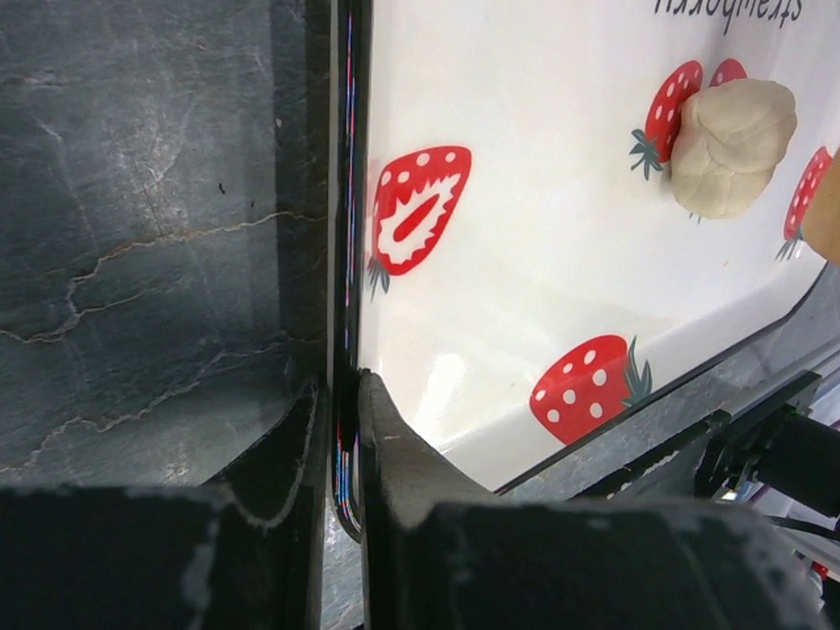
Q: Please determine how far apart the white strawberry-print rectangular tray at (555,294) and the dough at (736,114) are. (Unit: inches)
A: about 3.2 inches
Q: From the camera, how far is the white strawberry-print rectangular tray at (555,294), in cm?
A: about 20.1 centimetres
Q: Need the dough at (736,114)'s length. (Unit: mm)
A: about 46 millimetres
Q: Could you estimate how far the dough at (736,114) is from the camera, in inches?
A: about 7.2 inches
